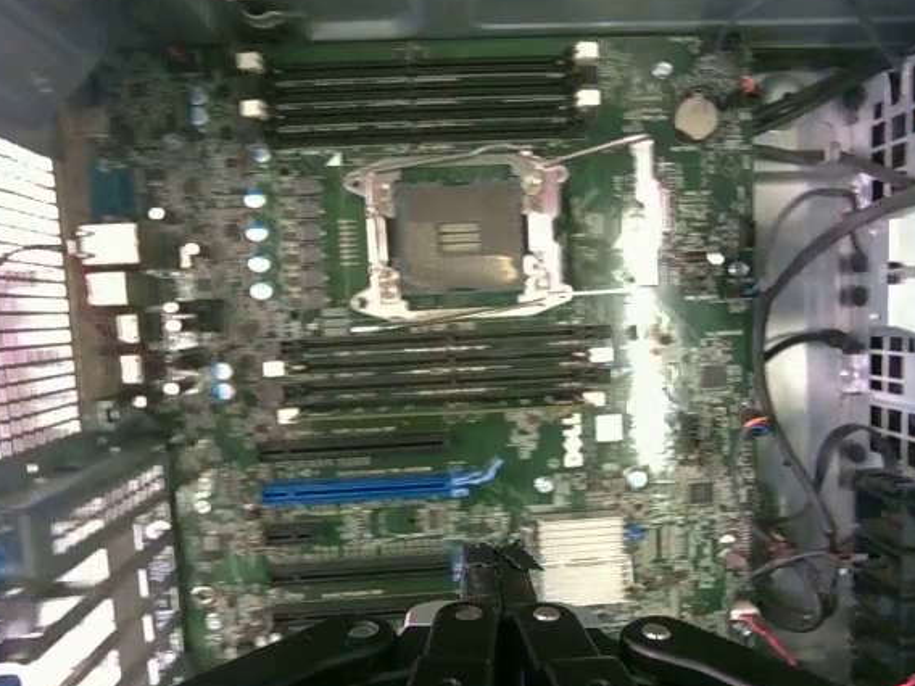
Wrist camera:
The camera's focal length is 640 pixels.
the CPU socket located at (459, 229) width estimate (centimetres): 8.5
